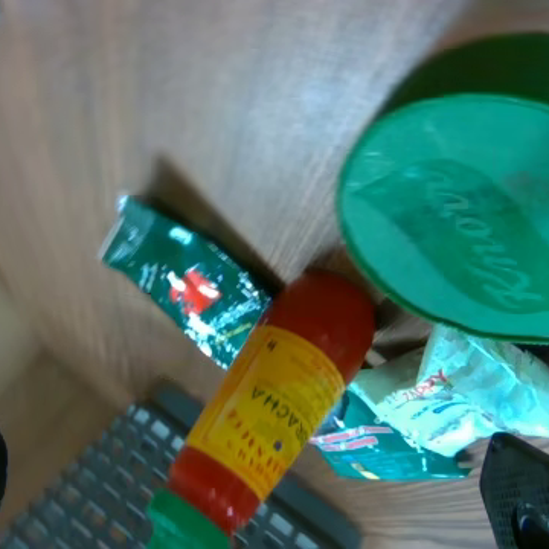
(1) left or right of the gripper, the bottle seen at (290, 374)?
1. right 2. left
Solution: 1
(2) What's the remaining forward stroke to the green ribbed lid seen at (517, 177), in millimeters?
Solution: 17 mm
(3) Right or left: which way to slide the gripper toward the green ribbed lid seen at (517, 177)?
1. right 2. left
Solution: 1
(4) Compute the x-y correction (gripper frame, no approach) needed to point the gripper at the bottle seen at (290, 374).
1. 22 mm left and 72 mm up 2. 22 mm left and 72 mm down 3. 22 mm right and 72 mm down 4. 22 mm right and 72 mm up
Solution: 3
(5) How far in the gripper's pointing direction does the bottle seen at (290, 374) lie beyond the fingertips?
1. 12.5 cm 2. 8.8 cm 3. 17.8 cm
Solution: 1
